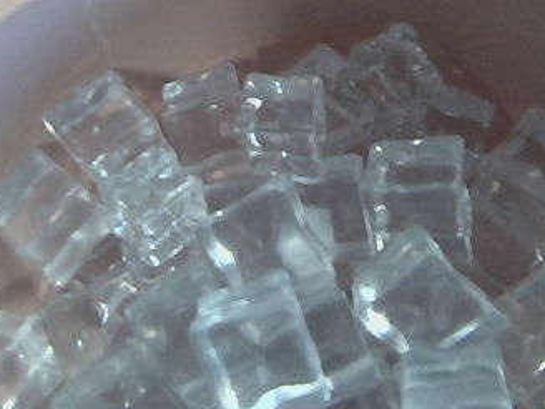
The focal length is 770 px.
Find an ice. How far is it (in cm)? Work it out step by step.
Position in the image: (44, 211)
Edges: (7, 177), (83, 254)
Size in the image = sqrt((83 - 7)^2 + (254 - 177)^2) = 108 px
Real size: about 2.6 cm
Distance from the camera = focal length * real size / size in the image = 770 * 2.6 / 108 = 18.5 cm
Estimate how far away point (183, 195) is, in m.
0.18
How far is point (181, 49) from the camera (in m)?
0.18
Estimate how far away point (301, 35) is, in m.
0.19
